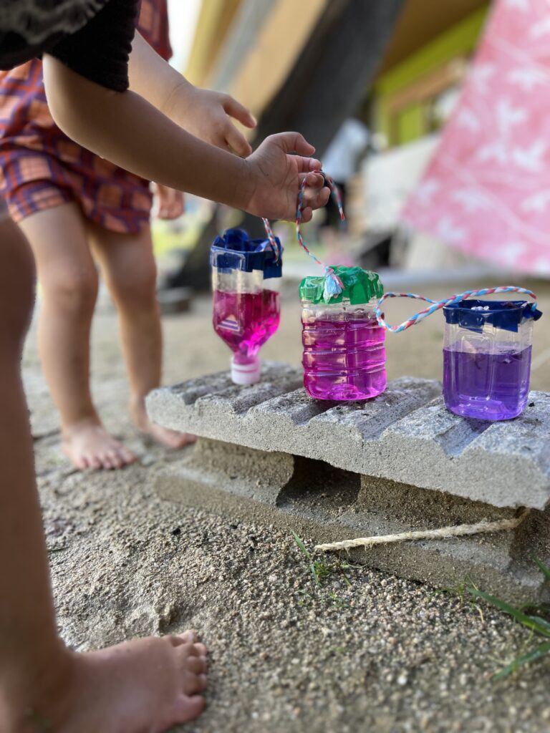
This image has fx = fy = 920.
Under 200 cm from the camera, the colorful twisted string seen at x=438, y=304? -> yep
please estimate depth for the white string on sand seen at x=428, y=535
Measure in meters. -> 0.733 m
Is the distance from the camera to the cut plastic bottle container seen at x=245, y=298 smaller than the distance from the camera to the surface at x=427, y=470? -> nope
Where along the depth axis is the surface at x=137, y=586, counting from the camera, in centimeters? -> 75.7 cm
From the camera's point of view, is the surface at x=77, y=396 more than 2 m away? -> nope
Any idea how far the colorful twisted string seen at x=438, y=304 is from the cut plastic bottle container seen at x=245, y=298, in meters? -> 0.199 m
